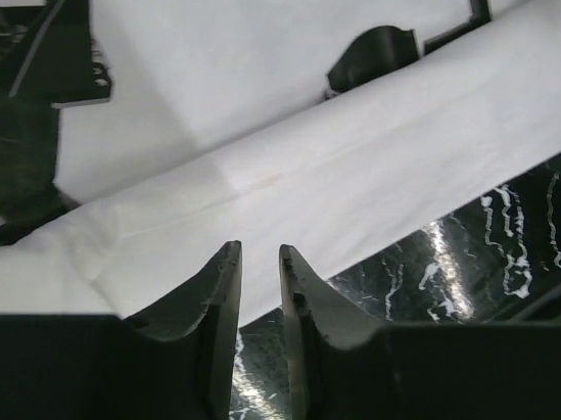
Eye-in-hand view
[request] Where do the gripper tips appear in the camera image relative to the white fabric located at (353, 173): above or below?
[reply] below
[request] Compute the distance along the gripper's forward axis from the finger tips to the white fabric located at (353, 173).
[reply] about 74 millimeters
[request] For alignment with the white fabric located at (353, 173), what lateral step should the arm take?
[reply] 50 millimeters right
